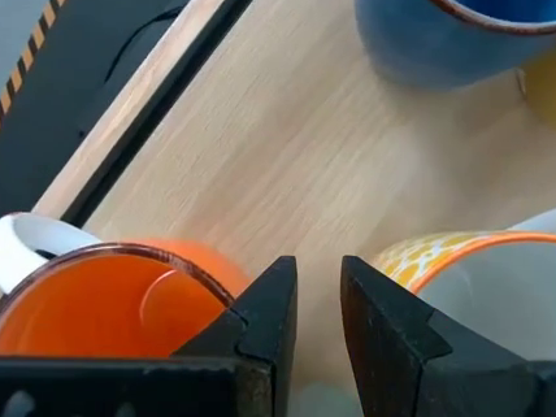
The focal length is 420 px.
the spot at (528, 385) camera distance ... 4 centimeters.
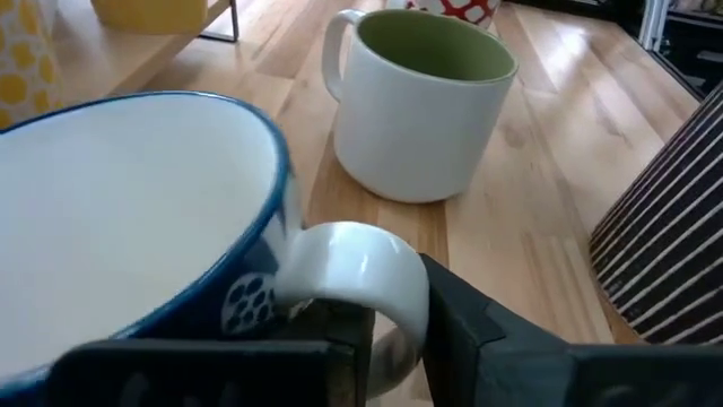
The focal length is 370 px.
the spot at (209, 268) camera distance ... 6 centimeters.
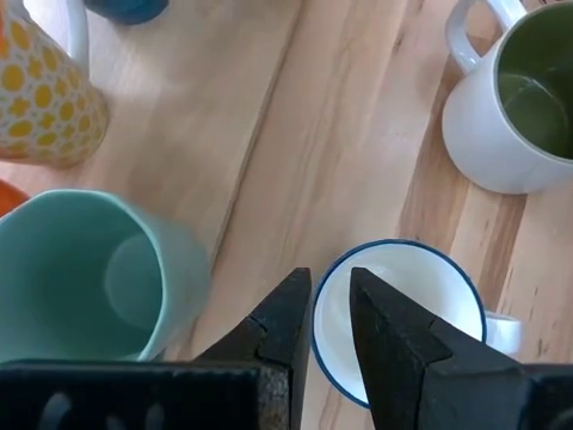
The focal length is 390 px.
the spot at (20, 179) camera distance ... 27 centimeters.
